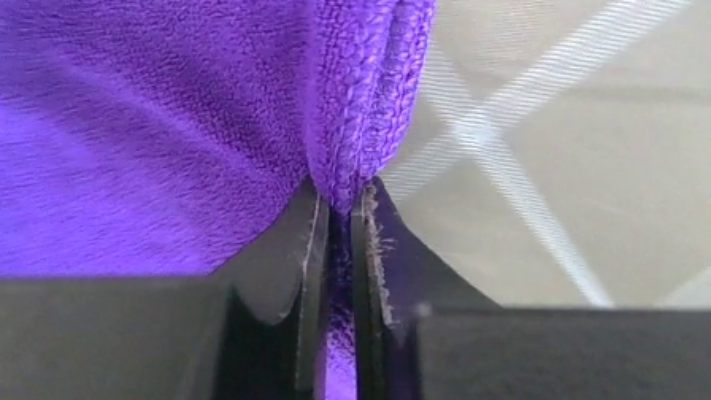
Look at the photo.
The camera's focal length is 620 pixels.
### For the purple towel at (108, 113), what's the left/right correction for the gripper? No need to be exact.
Lining my fingers up with the purple towel takes a sideways move of 6 centimeters left.

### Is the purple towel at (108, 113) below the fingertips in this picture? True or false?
False.

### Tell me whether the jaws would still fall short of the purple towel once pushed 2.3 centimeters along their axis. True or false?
false

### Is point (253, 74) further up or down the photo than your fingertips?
In the photo, point (253, 74) appears further up.

